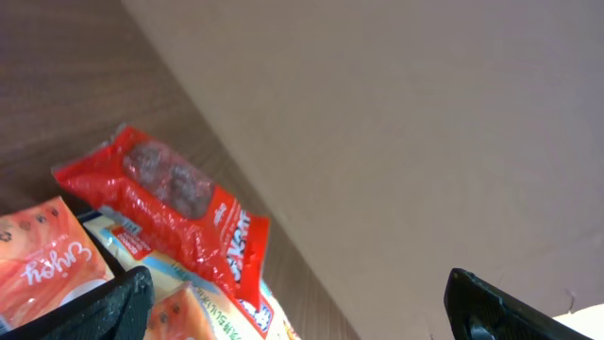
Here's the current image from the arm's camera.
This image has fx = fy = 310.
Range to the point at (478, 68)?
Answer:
362 millimetres.
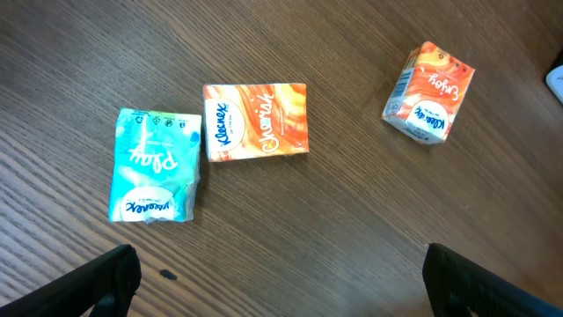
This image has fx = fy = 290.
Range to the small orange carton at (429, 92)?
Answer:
235 millimetres.
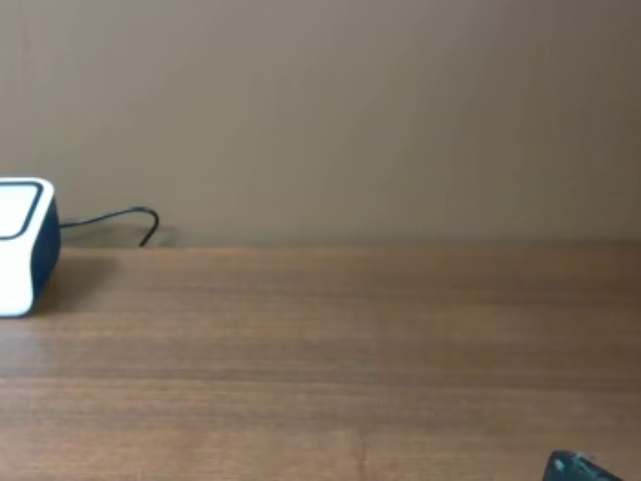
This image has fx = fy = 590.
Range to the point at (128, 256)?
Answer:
590 millimetres.
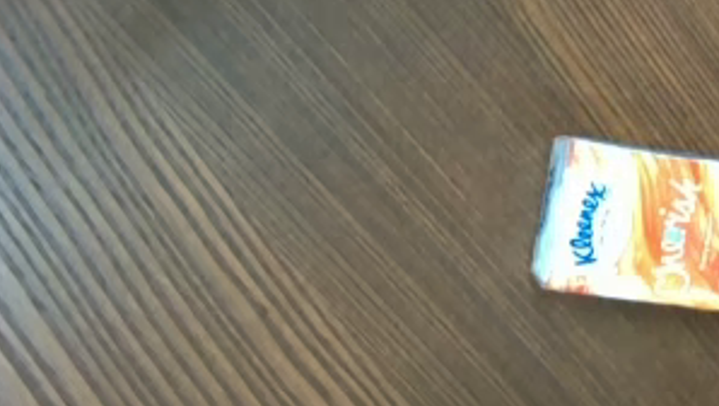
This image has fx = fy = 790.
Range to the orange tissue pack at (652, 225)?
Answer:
260 millimetres.
